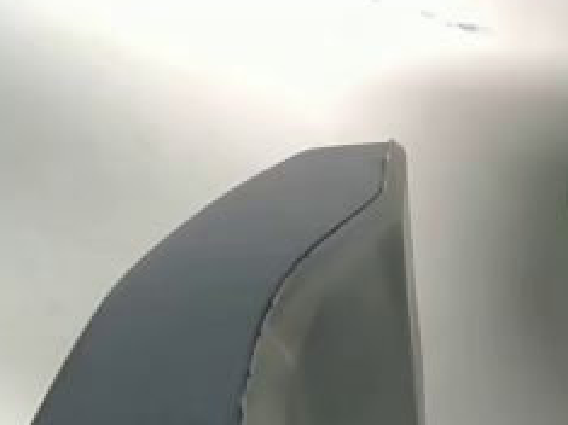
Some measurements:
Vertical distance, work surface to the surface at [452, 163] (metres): 0.000
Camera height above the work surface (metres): 0.204
